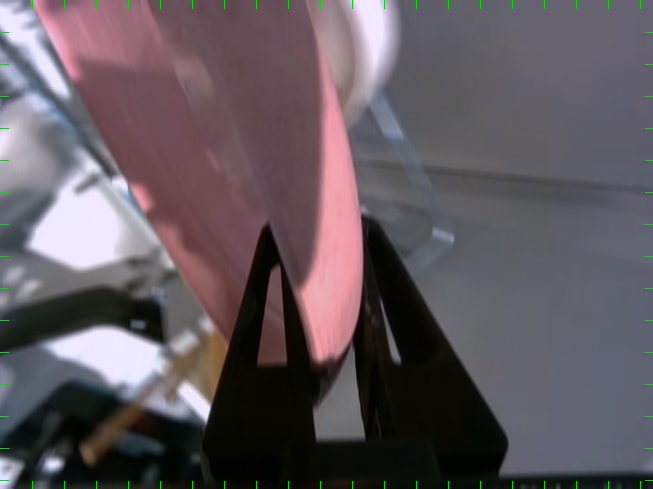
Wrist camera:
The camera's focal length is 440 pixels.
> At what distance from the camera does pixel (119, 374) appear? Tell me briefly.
60.1 centimetres, roughly.
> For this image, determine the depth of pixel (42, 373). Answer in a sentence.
Its depth is about 56.7 centimetres.
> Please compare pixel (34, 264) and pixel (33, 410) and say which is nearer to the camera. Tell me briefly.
Pixel (33, 410), I think.
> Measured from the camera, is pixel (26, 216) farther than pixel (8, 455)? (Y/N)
Y
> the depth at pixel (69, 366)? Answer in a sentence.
It's about 57.6 centimetres away.
